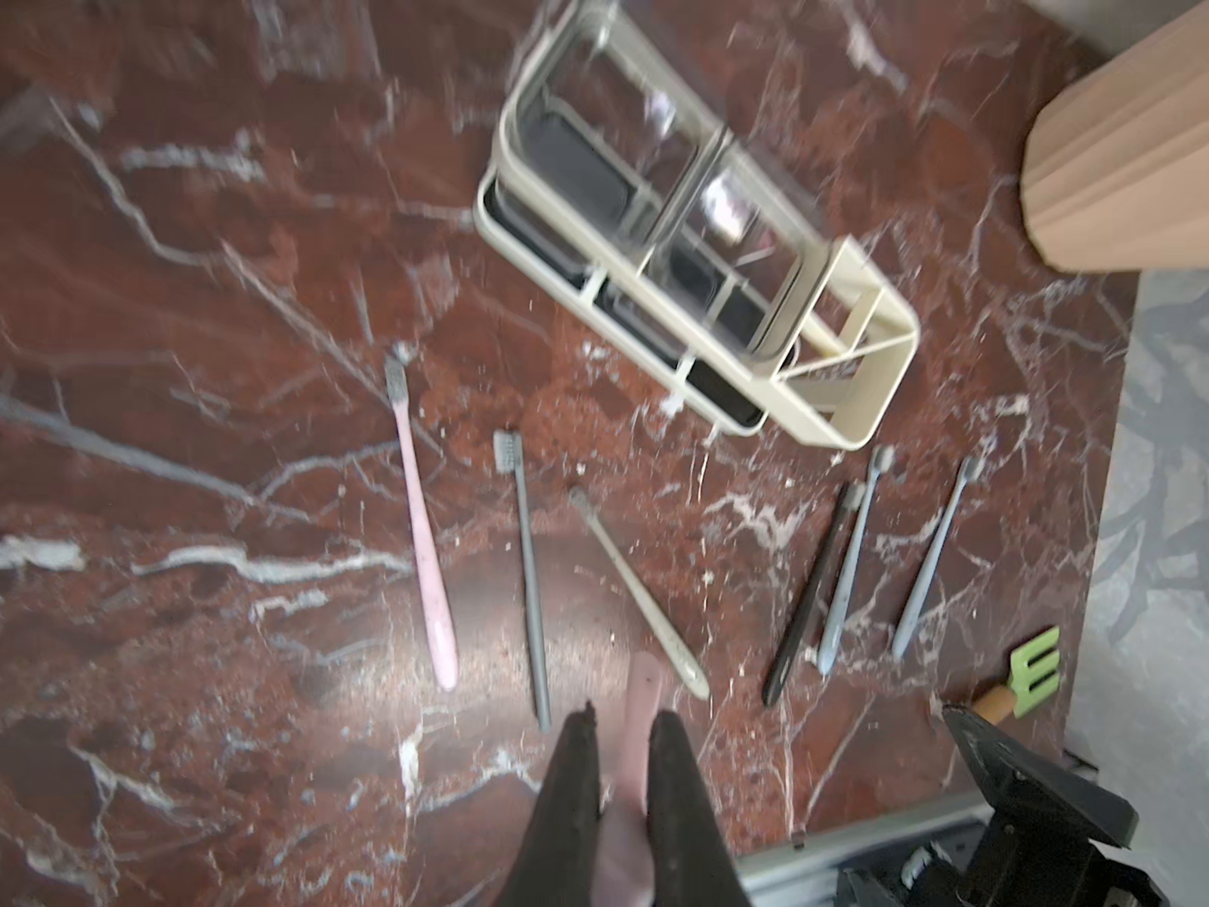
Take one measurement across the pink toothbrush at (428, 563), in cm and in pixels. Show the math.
Actual size ≈ 18.6 cm
Edge pixels: (395, 358), (449, 690)
Size in the image = √((449 − 395)² + (690 − 358)²) = 336 px
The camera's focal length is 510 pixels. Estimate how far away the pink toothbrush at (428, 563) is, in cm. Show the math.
Depth = focal length × actual size / size in the image = 510 × 18.6 / 336 = 28.2 cm
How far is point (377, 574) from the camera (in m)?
0.292
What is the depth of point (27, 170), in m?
0.221
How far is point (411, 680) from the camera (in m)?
0.305
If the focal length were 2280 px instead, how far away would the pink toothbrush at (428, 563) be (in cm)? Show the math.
Depth = focal length × actual size / size in the image = 2280 × 18.6 / 336 = 126.2 cm
